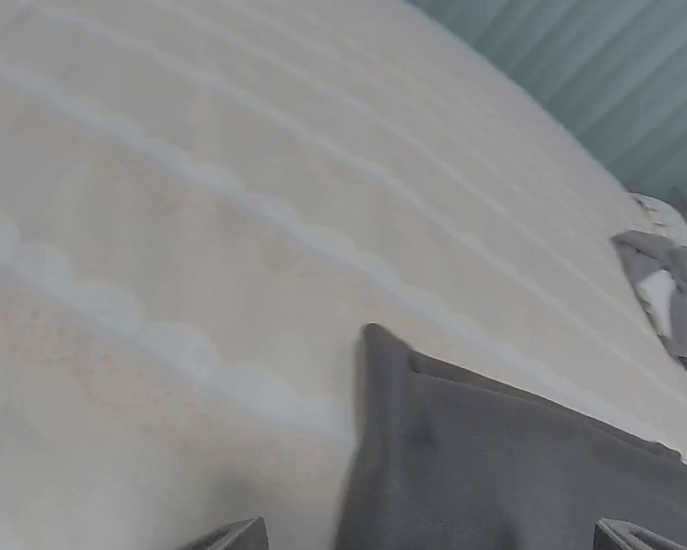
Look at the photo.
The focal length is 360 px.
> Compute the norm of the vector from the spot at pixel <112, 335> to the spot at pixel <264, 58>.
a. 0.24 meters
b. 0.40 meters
a. 0.24 meters
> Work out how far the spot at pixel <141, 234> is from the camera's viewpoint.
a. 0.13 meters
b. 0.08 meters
a. 0.13 meters
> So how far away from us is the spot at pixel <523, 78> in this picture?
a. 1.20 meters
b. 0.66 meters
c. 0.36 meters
a. 1.20 meters
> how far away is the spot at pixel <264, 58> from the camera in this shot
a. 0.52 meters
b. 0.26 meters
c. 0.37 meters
b. 0.26 meters
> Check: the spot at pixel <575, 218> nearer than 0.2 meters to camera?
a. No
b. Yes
a. No
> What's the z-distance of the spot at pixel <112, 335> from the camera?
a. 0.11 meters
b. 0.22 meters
a. 0.11 meters
